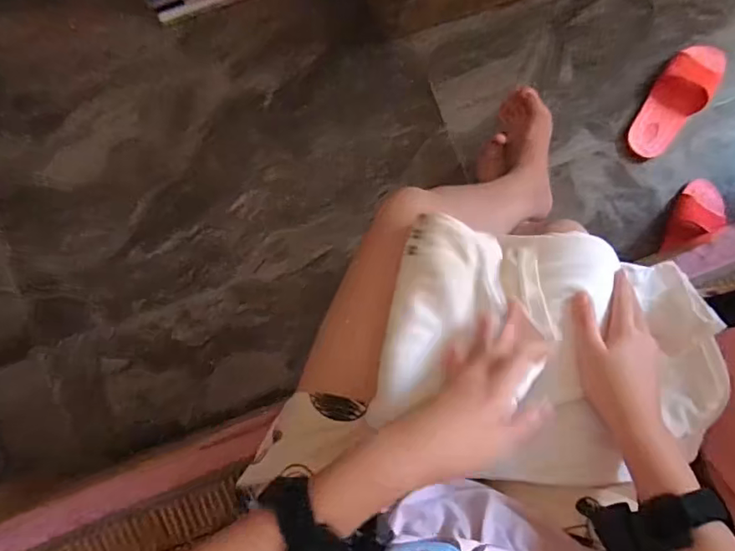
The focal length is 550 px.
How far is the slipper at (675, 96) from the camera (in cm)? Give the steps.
Edge pixels: (717, 48), (632, 157)
Real size parallel to the image plane ≈ 24.4 cm
Apparent size = √((717 − 632)² + (157 − 48)²) = 138 px
Distance from the camera = focal length × real size / apparent size = 550 × 24.4 / 138 = 97.2 cm
